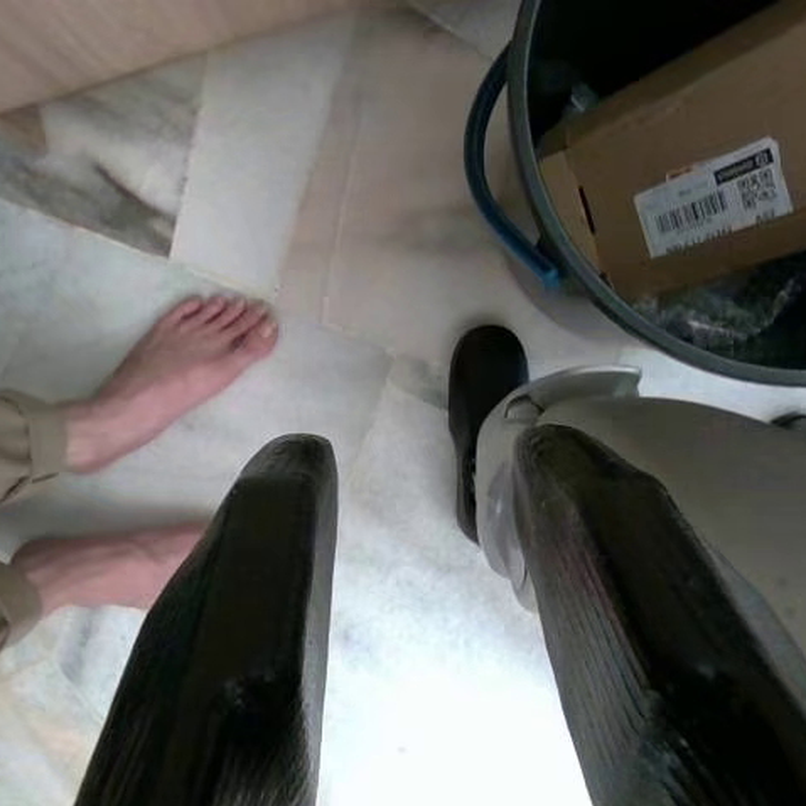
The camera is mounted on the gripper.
Q1. What's the white shipping label at column 730, row 193's width?
A1. 5.0 cm.

Q2. depth from camera for the white shipping label at column 730, row 193
A2. 44.9 cm.

Q3. Measure the straight-line distance from the white shipping label at column 730, row 193 to the box at column 757, row 150.
A3. 2.9 cm.

